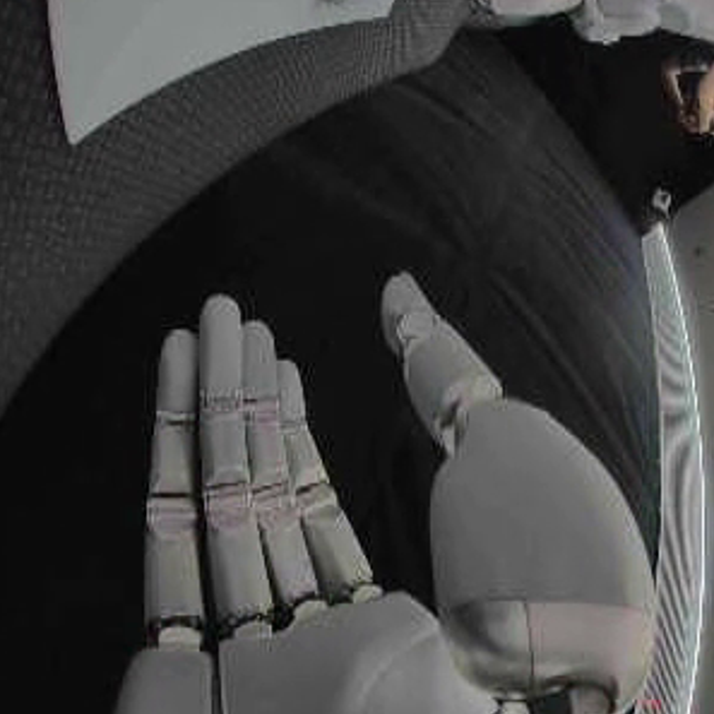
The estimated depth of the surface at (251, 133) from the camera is 30.6 cm.
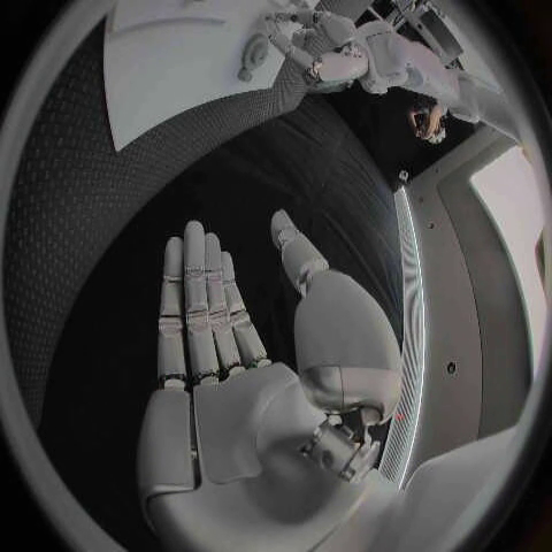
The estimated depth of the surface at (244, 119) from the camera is 31.9 cm.
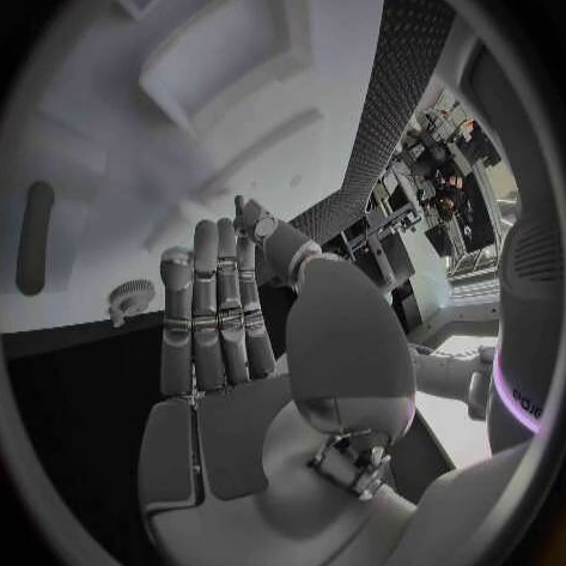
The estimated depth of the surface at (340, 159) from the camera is 17.4 cm.
